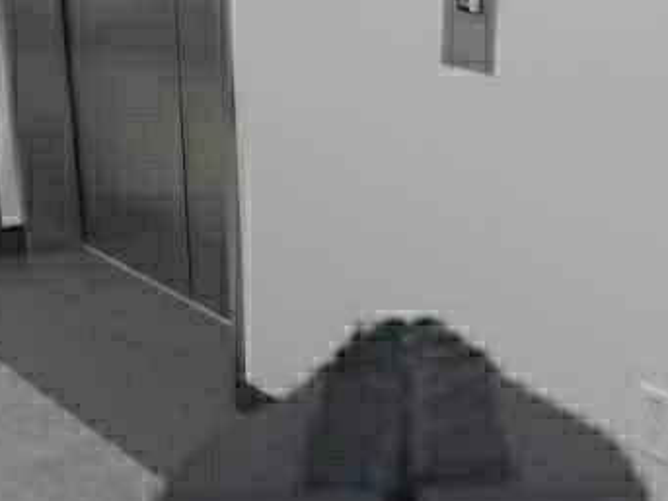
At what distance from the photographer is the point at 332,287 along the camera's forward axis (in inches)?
90.45

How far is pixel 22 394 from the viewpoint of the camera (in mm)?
2669

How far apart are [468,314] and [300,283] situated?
1.463 feet

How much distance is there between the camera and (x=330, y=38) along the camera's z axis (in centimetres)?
215.5

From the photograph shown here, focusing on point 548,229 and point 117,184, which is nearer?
point 548,229

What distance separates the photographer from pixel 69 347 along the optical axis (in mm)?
2900

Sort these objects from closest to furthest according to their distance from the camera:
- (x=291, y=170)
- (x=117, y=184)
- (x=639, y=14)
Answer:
(x=639, y=14) → (x=291, y=170) → (x=117, y=184)

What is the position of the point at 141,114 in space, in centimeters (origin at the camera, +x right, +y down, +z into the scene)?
(-47.1, -33.4, 318.6)

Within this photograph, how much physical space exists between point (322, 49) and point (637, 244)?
28.12 inches

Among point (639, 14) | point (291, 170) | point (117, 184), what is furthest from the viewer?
point (117, 184)

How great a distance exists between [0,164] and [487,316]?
1827 millimetres

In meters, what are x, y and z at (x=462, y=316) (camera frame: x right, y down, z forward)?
(0.204, 0.107, 2.027)

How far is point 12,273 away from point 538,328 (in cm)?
180.8

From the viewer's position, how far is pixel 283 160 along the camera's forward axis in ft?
7.659

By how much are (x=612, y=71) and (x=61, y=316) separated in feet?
5.795

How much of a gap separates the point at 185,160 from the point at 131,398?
677mm

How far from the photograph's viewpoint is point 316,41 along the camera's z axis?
2.184 m

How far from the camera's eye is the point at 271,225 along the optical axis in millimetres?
2403

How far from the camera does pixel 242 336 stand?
2.570 meters

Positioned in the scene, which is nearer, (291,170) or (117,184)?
(291,170)

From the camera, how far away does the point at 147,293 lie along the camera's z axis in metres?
3.219

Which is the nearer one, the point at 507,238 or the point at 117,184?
the point at 507,238

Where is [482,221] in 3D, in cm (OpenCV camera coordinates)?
(22.7, -4.5, 195.3)
